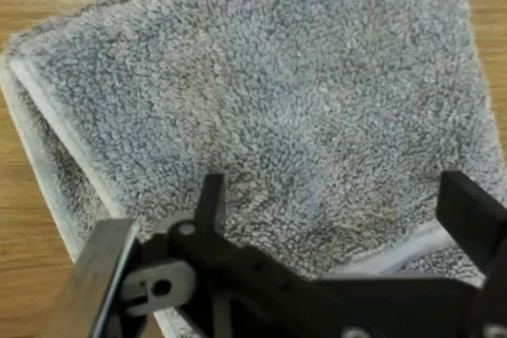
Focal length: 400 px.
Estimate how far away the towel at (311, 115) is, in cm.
16.6
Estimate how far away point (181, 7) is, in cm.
15.4
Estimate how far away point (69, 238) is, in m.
0.17
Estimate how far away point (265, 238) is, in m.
0.17
